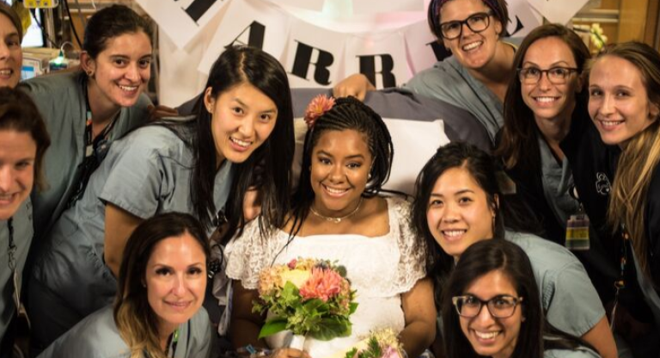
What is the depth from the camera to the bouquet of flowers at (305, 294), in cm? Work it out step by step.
Edge pixels: (253, 303), (358, 303)
Real span across the view ≈ 31.0 cm
Apparent span = 358 − 253 = 105 px
Focal length ≈ 840 px
Depth = focal length × real span / apparent span = 840 × 31.0 / 105 = 248.0 cm
